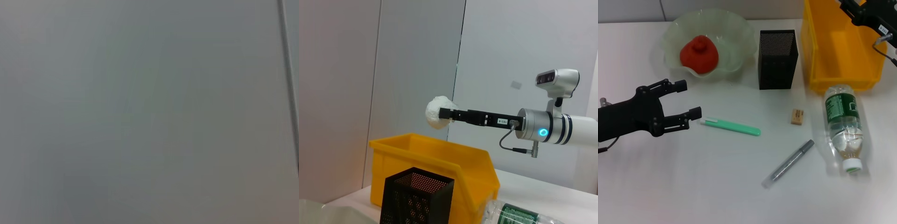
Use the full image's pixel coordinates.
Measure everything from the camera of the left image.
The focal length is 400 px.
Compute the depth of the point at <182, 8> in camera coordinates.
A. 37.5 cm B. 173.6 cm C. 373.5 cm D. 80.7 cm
A
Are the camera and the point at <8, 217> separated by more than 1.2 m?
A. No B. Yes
A
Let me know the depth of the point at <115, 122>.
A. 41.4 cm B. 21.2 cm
A
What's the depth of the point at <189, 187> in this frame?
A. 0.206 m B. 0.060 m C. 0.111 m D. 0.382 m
D
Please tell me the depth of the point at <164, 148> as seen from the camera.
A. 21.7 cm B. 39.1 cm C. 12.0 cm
B
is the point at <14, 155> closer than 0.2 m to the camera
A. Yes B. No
B
